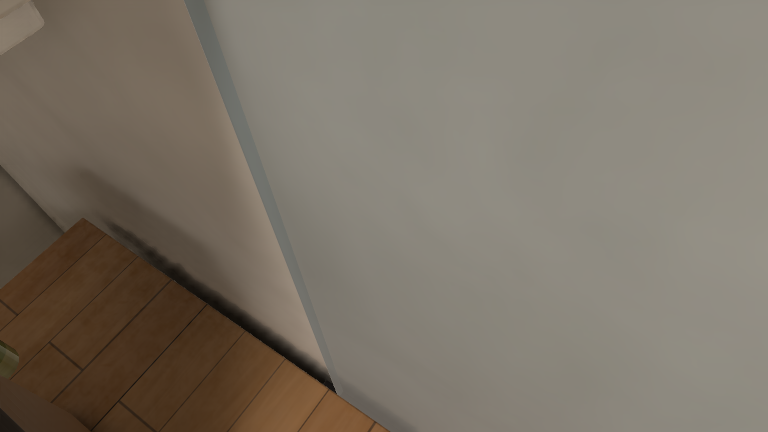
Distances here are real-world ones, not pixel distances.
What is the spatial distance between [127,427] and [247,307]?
0.339 meters

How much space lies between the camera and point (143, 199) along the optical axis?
1090mm

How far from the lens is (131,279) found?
138.3cm

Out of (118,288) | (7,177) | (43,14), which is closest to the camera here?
(43,14)

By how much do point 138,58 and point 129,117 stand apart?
18.6 centimetres

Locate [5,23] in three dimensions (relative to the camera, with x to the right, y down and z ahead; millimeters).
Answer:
(-260, -132, 393)

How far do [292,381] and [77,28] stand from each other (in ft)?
2.665

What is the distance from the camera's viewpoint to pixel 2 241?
210.6 cm

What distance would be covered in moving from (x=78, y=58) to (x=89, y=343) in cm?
79.2

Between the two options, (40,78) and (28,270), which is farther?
(28,270)

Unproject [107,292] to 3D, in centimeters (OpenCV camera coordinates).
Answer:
(-66.0, 18.3, 136.6)

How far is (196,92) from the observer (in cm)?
60.0

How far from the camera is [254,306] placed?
1.202 meters

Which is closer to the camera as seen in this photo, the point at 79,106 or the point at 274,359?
the point at 79,106

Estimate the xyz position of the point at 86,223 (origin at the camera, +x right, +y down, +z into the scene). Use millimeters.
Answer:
(-772, 19, 1484)

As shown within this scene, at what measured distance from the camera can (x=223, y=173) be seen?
2.392ft

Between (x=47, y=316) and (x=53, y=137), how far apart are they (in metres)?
0.448

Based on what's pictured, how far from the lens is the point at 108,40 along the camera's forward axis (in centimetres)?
63.7

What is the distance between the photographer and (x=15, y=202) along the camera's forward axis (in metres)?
2.079

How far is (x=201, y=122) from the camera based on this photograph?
65.0cm

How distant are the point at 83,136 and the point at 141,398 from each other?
0.567 meters

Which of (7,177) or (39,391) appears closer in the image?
(39,391)

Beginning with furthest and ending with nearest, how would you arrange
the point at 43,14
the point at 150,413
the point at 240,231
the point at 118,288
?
the point at 118,288 → the point at 150,413 → the point at 240,231 → the point at 43,14
